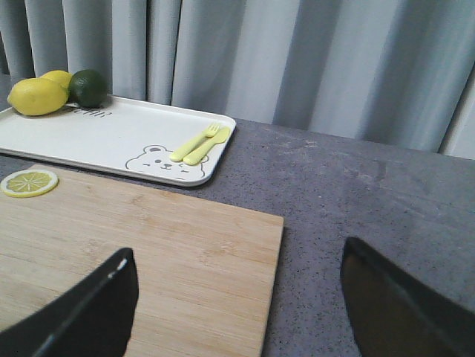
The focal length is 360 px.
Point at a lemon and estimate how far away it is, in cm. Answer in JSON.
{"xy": [33, 96], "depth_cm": 60.6}
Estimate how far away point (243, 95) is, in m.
0.781
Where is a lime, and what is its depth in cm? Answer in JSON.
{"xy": [87, 85], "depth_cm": 66.5}
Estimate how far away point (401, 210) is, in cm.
50.8
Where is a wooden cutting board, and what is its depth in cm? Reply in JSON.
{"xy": [206, 254], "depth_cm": 36.0}
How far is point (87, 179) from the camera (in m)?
0.452
